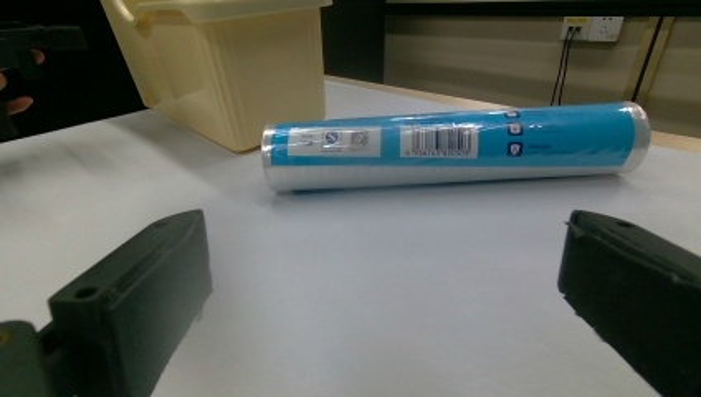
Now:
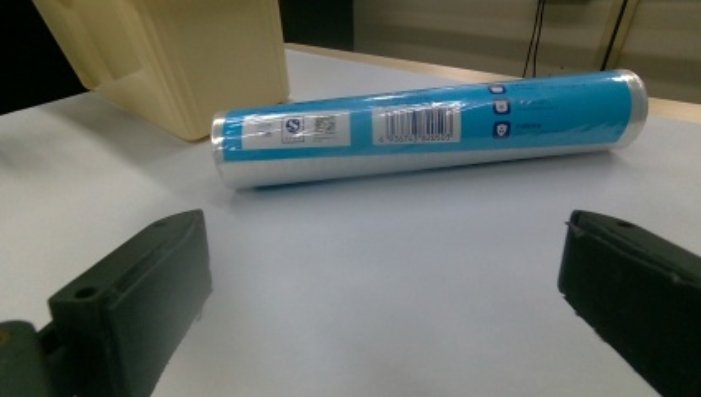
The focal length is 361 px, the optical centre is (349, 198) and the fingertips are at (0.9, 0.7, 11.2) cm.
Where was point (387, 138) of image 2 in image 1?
[413, 151]
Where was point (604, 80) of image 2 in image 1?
[609, 109]
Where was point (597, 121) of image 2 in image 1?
[603, 145]
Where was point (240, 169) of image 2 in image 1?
[284, 173]
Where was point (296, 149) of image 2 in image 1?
[333, 158]
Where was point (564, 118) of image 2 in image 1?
[572, 141]
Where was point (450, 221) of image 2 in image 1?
[465, 225]
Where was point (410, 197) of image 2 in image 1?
[431, 205]
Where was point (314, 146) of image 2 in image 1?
[349, 155]
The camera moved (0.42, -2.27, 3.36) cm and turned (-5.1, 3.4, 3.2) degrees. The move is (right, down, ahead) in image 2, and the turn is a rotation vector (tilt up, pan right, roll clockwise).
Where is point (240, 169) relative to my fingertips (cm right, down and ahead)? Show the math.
Match in image 1: (284, 173)
Lens distortion: small
Corrected for the turn = (284, 173) rotated by (5.1, -3.4, -3.2) degrees = (259, 144)
Shift in y = 144 - 169 = -25 px
Pixels from centre = 144 - 198 = -54 px
Depth = (focal length · move down - pixels from centre · move ahead) / shift = (361 · (-2.27) - (-54) · 3.36) / (-25) = (-819.47 - (-181.44)) / (-25) = -638.03 / (-25) = 25.5 cm
Right of the camera = (x - centre x) · depth / focal length = (240 - 349) · 25.5 / 361 = -7.7 cm
Down from the camera = (y - centre y) · depth / focal length = (169 - 198) · 25.5 / 361 = -2.0 cm
Offset = (right, down, depth) - fingertips = (-7.7, -2.0, 25.5) - (0.9, 0.7, 11.2) = (-8.6, -2.7, 14.3) cm
Is that point where the fingertips would close? no
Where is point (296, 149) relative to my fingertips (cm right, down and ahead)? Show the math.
Match in image 1: (333, 158)
Lens distortion: small
Corrected for the turn = (333, 158) rotated by (5.1, -3.4, -3.2) degrees = (308, 126)
Shift in y = 126 - 149 = -23 px
Pixels from centre = 126 - 198 = -72 px
Depth = (focal length · move down - pixels from centre · move ahead) / shift = (361 · (-2.27) - (-72) · 3.36) / (-23) = (-819.47 - (-241.92)) / (-23) = -577.55 / (-23) = 25.1 cm
Right of the camera = (x - centre x) · depth / focal length = (296 - 349) · 25.1 / 361 = -3.7 cm
Down from the camera = (y - centre y) · depth / focal length = (149 - 198) · 25.1 / 361 = -3.4 cm
Offset = (right, down, depth) - fingertips = (-3.7, -3.4, 25.1) - (0.9, 0.7, 11.2) = (-4.6, -4.1, 13.9) cm
Is that point where the fingertips would close? no
